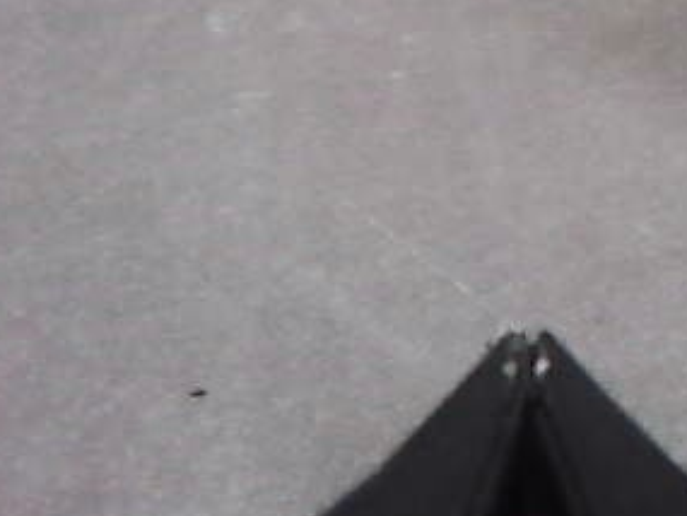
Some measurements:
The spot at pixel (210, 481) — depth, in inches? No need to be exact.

About 10in.

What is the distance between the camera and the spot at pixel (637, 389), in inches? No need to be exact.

About 10in.

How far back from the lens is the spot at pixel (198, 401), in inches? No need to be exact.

About 11in.

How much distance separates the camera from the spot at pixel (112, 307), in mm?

About 316mm.

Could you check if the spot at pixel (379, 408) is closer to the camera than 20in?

Yes.

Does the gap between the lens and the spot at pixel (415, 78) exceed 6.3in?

Yes.

